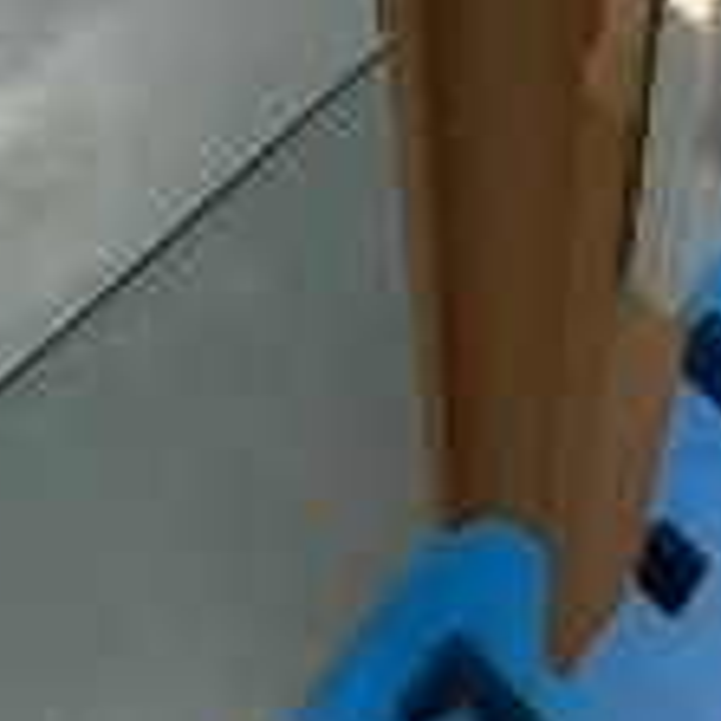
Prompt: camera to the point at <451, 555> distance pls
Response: 355 mm

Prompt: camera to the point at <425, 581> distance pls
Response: 352 mm

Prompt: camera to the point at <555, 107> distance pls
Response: 152 mm

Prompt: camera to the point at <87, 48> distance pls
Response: 475 mm

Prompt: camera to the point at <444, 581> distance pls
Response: 351 mm

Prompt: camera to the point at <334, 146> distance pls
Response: 513 mm

